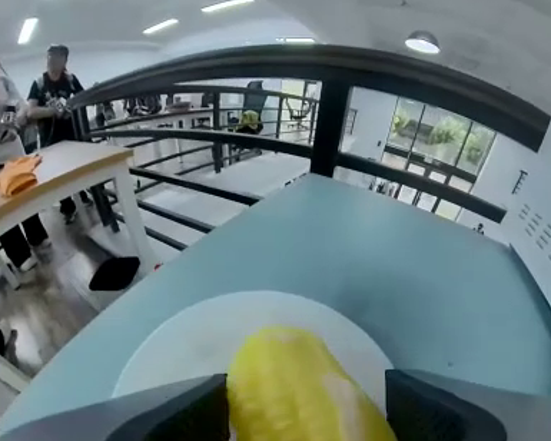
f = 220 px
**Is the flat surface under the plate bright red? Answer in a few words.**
No, it is blue.

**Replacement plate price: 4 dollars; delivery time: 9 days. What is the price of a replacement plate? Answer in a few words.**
4 dollars

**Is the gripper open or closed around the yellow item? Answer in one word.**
Closed

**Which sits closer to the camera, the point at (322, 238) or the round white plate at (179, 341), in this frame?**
round white plate at (179, 341)

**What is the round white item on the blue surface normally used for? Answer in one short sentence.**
It is normally used for holding or serving food.

